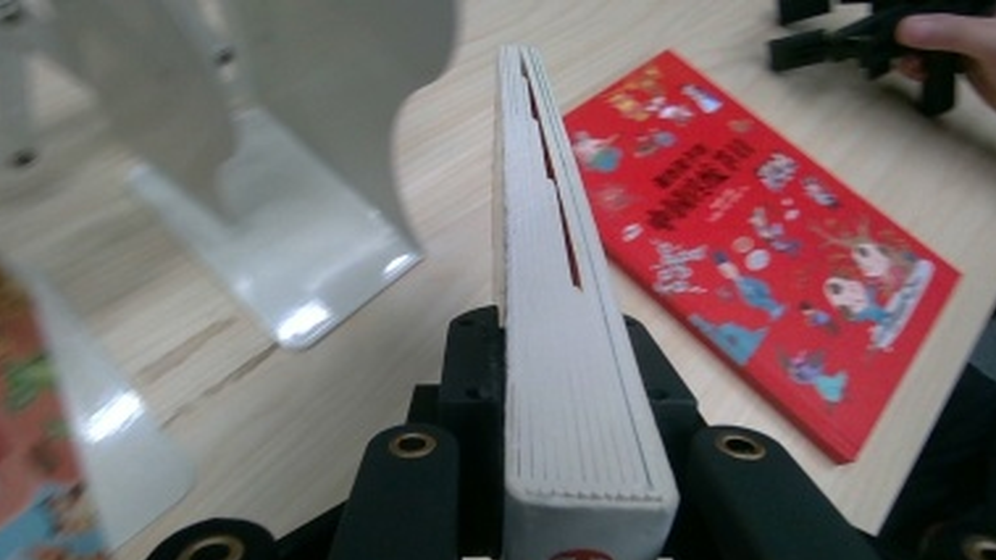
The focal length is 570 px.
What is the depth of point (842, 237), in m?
0.351
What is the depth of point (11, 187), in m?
0.276
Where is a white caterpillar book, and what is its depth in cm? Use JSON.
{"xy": [589, 508], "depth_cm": 6.0}
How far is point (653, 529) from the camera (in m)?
0.062
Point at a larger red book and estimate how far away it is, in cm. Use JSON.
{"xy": [802, 282], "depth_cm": 32.7}
